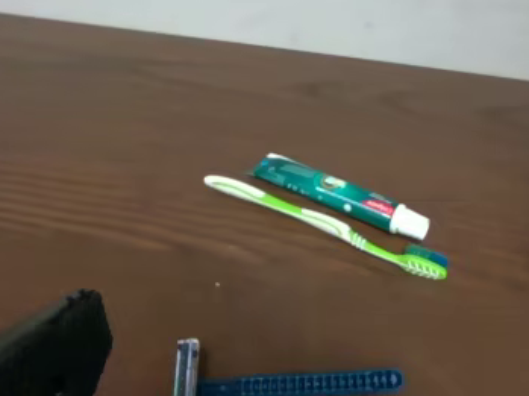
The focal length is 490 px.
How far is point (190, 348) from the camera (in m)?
0.245
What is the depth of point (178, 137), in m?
0.427
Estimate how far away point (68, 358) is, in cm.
8.2
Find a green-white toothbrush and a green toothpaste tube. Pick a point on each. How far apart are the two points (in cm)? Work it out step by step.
Green-white toothbrush: at (422, 263), depth ≈ 32.4 cm
Green toothpaste tube: at (350, 199), depth ≈ 35.6 cm
Offset across the image ≈ 5.9 cm
Depth offset = 35.6 - 32.4 = 3.2 cm
Total distance = sqrt(offset across the image^2 + depth offset^2) = sqrt(5.9^2 + 3.2^2) = 6.7 cm
